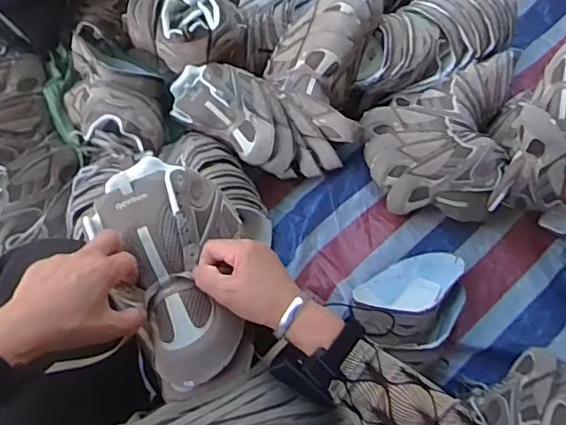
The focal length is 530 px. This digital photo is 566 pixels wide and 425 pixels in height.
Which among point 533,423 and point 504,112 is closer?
point 533,423

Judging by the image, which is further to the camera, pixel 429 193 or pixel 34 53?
pixel 34 53

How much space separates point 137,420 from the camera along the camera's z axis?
0.472 metres

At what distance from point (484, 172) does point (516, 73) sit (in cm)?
47.0

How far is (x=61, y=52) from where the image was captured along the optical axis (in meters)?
1.236

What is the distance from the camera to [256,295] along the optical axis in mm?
473

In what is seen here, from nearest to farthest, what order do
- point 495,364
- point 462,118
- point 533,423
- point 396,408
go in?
point 396,408 < point 533,423 < point 495,364 < point 462,118

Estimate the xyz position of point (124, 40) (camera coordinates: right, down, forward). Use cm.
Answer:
(-37.3, -40.5, 125.1)

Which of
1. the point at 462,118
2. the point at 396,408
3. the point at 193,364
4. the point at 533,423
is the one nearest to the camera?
the point at 396,408

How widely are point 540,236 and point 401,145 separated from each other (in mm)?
328

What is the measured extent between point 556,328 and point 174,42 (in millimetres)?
874

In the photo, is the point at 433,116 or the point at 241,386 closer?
the point at 241,386

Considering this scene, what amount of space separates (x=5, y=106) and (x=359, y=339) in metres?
0.890

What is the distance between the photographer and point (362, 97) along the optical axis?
44.12 inches

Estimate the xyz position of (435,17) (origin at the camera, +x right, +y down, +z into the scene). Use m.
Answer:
(0.314, -0.402, 1.074)

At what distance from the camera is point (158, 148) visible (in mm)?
1014

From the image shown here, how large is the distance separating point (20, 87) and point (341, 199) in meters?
0.697

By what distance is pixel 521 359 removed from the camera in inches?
34.34

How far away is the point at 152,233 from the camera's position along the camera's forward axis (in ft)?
1.707

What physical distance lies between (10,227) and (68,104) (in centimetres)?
30.3

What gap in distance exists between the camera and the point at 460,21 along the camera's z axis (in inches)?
41.69

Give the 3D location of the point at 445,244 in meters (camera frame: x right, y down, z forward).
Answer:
(0.323, 0.064, 1.034)

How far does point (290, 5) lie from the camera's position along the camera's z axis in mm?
1120
